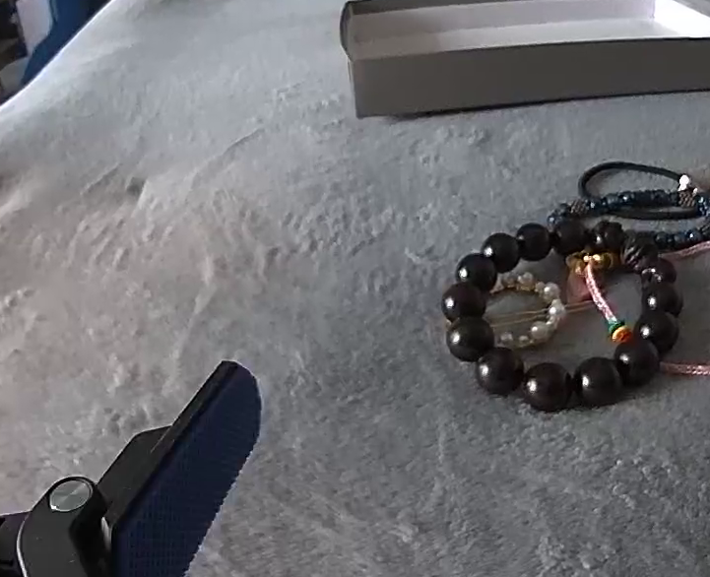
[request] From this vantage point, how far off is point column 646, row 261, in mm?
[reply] 197 mm
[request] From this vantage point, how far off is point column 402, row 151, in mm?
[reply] 310 mm
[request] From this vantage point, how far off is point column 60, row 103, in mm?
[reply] 424 mm
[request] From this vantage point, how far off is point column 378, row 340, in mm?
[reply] 200 mm
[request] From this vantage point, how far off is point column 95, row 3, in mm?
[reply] 1776 mm
